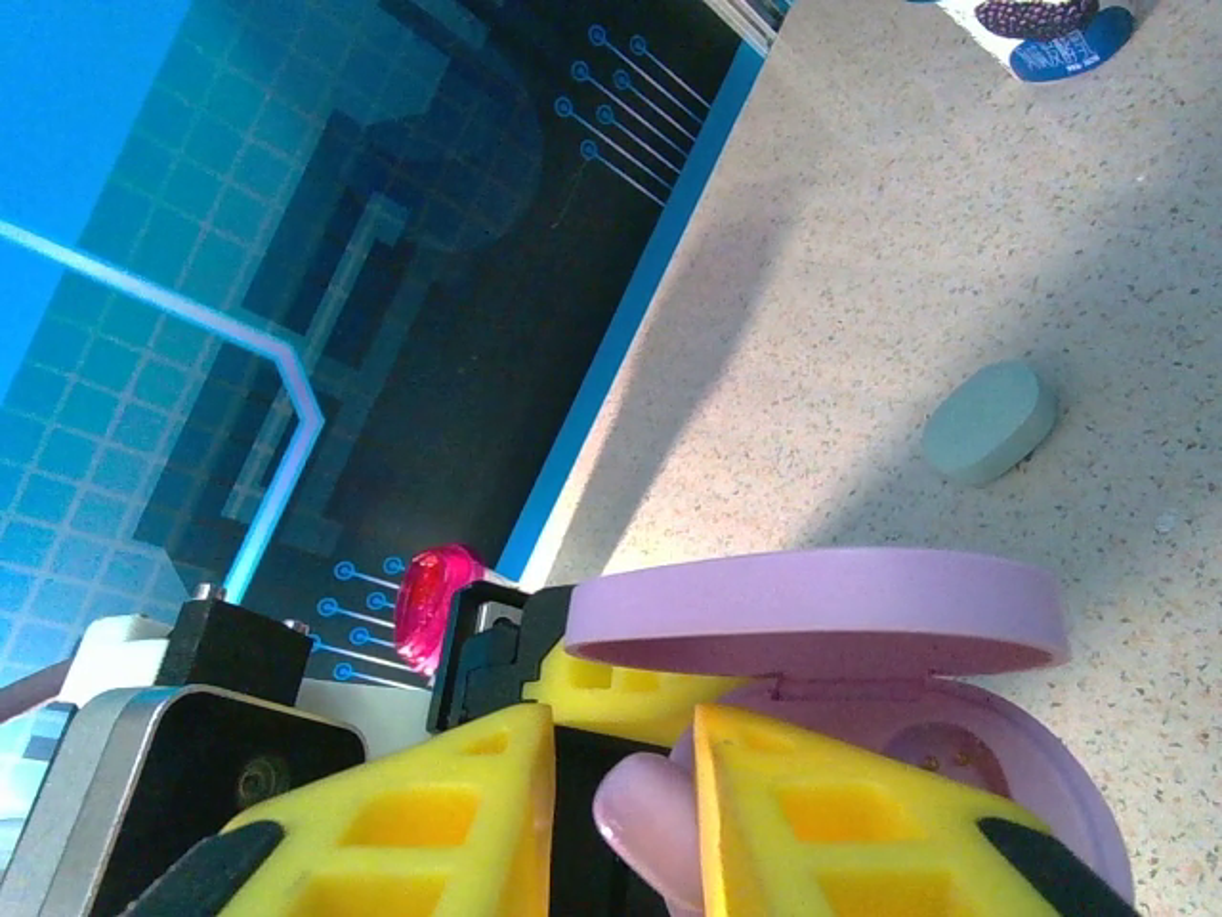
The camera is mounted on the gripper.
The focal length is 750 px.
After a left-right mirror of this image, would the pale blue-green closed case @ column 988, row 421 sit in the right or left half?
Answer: Left
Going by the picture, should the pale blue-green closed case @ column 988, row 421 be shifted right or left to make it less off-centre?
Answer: Left
